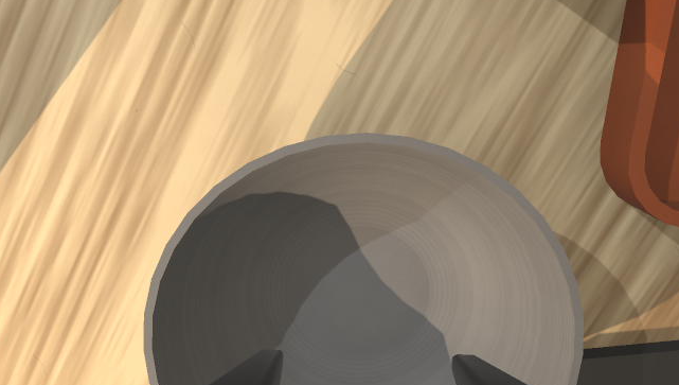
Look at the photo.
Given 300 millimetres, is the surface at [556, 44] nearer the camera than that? Yes.
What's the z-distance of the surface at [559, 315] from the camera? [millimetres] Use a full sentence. The range from the camera to the surface at [559, 315] is 198 millimetres.
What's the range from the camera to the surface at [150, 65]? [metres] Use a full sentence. Measured from the camera, the surface at [150, 65] is 0.223 metres away.
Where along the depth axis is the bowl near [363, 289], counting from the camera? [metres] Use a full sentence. From the lens, the bowl near [363, 289] is about 0.240 metres away.
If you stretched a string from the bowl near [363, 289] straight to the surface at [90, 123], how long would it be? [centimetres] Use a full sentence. The straight-line distance between the bowl near [363, 289] and the surface at [90, 123] is 13.1 centimetres.
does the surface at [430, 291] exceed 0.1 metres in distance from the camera Yes.
